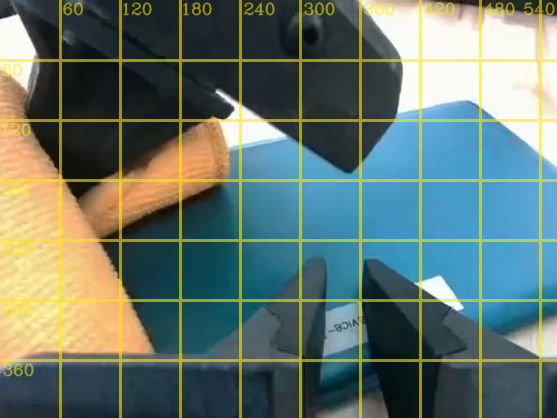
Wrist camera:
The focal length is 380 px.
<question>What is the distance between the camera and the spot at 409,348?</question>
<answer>Approx. 6.7 cm.</answer>
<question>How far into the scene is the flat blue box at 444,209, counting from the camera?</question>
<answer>Approx. 12.5 cm.</answer>
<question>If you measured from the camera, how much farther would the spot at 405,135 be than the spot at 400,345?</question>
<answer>Approx. 8.2 cm.</answer>
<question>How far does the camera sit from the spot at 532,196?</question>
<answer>Approx. 12.7 cm.</answer>
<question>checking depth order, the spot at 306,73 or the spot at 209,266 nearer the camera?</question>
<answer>The spot at 306,73.</answer>
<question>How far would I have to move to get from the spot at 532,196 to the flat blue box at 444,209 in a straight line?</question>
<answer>Approx. 3.3 cm.</answer>
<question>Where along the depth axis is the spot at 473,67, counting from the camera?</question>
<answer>Approx. 19.9 cm.</answer>
